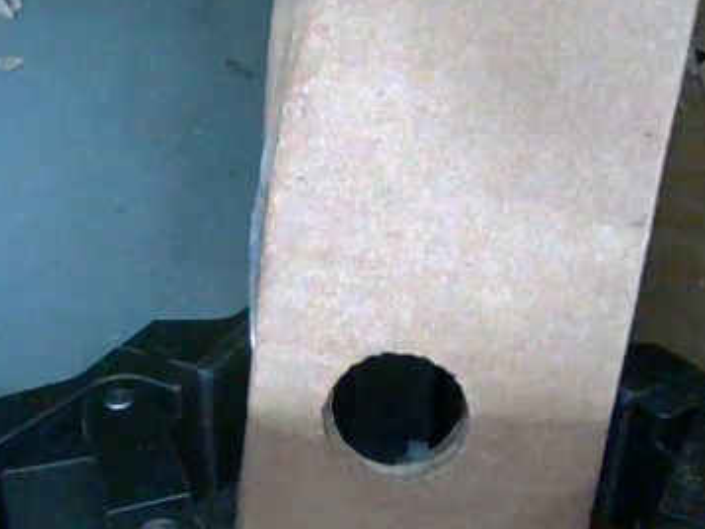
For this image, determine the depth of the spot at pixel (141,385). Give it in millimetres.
117 millimetres
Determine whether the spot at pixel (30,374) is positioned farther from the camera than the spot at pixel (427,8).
Yes
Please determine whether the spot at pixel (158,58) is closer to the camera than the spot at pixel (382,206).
No
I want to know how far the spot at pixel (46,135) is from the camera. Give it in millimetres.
261 millimetres
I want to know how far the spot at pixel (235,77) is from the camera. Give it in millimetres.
261 millimetres
